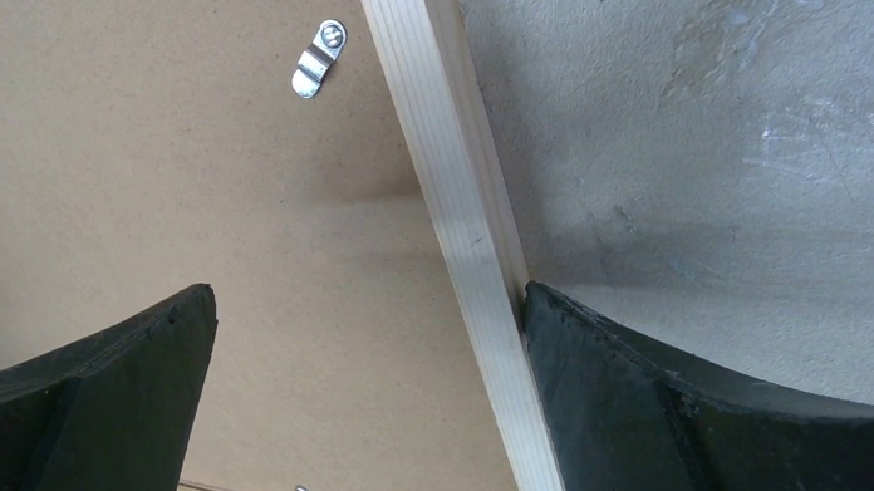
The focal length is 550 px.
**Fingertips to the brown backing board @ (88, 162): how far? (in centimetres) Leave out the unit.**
13.8

